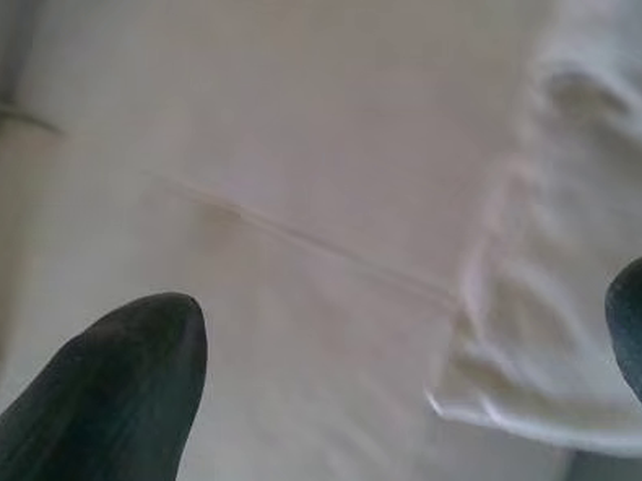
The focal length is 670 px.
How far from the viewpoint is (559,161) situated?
239 mm

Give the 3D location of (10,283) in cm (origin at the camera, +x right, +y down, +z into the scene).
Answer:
(-40.1, 5.6, 87.8)

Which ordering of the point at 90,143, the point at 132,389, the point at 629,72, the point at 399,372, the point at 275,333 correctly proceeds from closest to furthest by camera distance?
the point at 132,389, the point at 629,72, the point at 399,372, the point at 275,333, the point at 90,143

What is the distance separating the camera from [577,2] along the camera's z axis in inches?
9.47

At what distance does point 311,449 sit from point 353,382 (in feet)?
0.175

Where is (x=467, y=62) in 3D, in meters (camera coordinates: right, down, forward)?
(0.097, -0.117, 0.434)

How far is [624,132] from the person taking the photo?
22.7cm

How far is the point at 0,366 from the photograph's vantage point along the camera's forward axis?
0.855 metres

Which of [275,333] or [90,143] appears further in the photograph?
[90,143]

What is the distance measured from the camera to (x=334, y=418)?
430 millimetres

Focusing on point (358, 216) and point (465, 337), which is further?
point (358, 216)

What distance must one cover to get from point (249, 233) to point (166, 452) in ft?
1.497

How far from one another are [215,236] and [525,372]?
0.370 meters

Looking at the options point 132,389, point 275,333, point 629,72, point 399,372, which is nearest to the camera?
point 132,389

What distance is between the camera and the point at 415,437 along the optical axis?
0.391 meters

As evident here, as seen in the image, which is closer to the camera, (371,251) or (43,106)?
(371,251)

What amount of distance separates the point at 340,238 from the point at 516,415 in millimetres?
240

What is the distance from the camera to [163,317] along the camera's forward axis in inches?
3.57

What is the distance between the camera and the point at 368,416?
41.3cm

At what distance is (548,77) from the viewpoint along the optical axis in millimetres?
249

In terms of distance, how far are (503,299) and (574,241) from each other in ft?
0.112

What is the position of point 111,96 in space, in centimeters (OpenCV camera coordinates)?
(-25.9, -17.7, 83.2)

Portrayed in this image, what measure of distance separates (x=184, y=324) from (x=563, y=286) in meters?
0.177
